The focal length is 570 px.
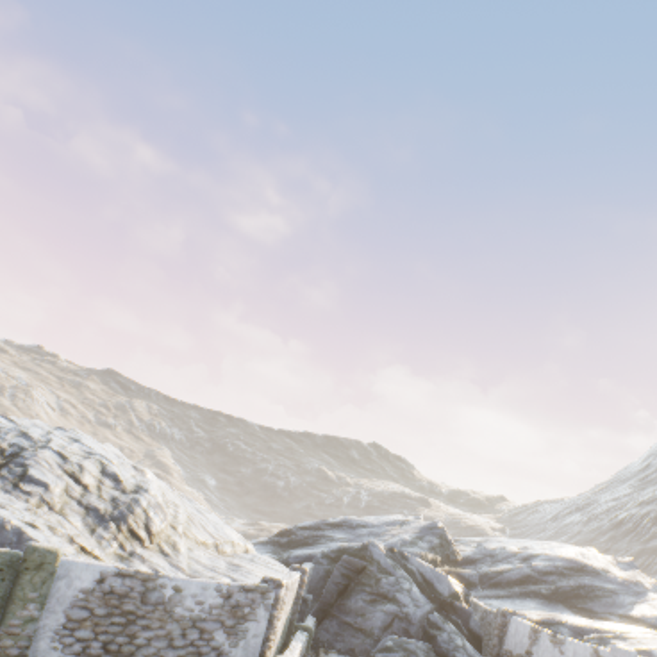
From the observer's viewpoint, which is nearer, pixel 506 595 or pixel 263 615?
pixel 263 615

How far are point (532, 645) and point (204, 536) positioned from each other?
15833 mm

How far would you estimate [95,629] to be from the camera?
13498 millimetres

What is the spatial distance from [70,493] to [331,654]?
456 inches

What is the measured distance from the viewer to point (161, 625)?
14.2 m

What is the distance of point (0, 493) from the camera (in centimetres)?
1771

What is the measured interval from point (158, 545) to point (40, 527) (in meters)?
6.12

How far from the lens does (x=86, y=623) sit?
529 inches

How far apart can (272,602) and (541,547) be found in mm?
26303

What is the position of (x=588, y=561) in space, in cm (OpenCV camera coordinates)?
(1639, 1481, 3214)

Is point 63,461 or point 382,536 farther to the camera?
point 382,536

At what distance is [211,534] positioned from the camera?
92.1 ft

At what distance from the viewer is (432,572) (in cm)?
2520

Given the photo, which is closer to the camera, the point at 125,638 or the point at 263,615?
the point at 125,638

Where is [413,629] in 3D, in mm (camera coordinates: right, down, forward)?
(3481, 12596, 21793)

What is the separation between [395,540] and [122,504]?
568 inches

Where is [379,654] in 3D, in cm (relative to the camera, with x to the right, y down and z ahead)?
(195, 1287, 2061)

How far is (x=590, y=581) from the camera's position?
98.7 ft

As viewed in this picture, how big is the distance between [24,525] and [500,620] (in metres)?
17.2

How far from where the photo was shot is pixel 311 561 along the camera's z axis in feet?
92.7

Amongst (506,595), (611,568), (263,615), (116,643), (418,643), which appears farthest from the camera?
(611,568)

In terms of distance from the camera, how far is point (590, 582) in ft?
97.9

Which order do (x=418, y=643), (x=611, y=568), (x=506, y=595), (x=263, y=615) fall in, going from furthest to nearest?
1. (x=611, y=568)
2. (x=506, y=595)
3. (x=418, y=643)
4. (x=263, y=615)
